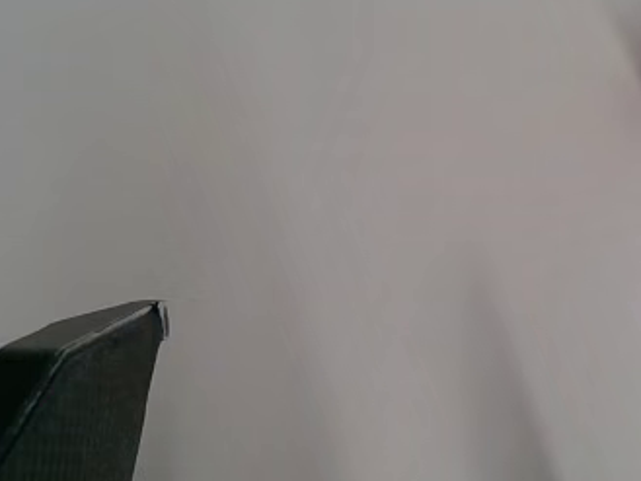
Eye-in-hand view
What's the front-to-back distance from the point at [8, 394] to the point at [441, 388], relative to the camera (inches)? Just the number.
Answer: 3.4
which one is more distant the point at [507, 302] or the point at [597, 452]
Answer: point at [507, 302]
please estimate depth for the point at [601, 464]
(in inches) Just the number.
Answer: 5.5
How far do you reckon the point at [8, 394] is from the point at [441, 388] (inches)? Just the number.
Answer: 4.0
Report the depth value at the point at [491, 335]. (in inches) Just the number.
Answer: 6.2
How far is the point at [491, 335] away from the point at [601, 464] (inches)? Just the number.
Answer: 1.3
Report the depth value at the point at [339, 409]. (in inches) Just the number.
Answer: 6.0
